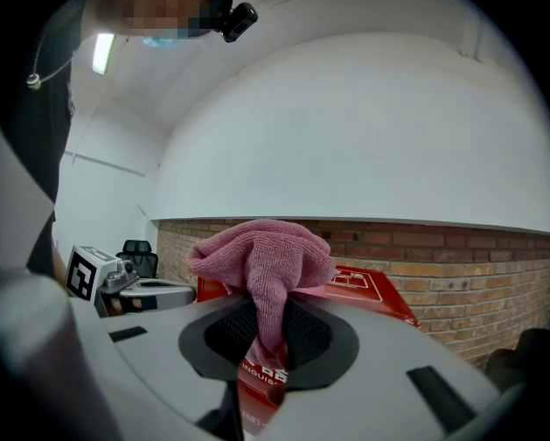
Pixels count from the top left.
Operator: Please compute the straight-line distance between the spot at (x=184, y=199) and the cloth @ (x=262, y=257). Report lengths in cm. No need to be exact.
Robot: Approximately 115 centimeters.
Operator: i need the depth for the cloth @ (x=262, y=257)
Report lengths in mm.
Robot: Approximately 84 millimeters.
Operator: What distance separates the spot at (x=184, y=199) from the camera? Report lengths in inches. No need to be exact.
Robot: Approximately 37 inches.
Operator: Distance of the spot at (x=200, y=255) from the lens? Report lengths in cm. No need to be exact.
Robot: Approximately 9 centimeters.
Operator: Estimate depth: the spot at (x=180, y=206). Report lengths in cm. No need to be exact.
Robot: Approximately 97 centimeters.
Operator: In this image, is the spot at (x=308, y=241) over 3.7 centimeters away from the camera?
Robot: Yep.
